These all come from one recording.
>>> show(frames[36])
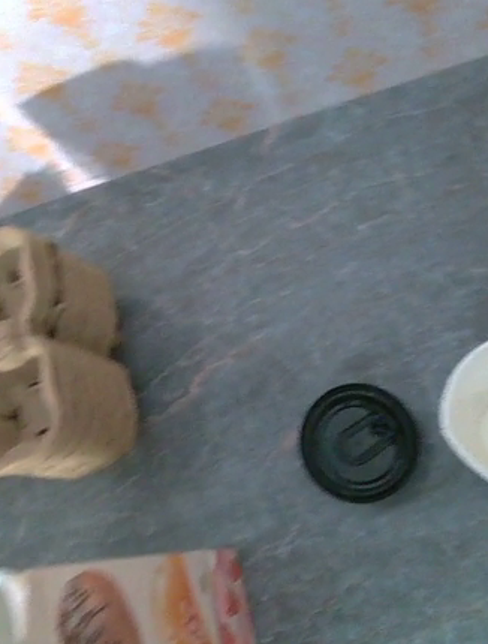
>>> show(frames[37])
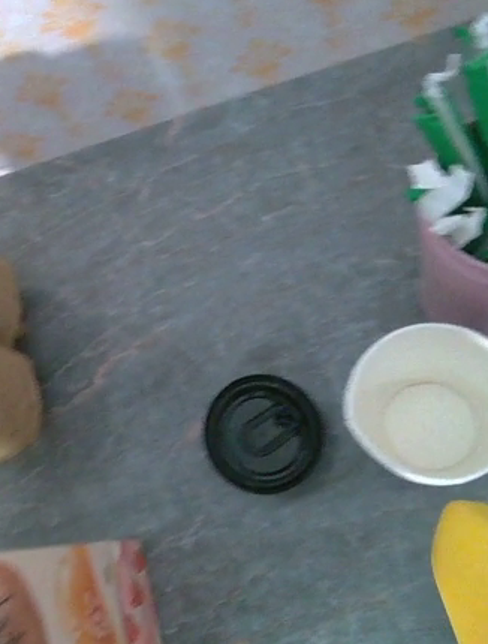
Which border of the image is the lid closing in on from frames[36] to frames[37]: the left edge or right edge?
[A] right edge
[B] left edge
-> [B]
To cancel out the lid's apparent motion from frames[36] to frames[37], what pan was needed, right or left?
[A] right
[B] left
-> [B]
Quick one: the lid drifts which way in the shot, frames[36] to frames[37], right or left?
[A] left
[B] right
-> [A]
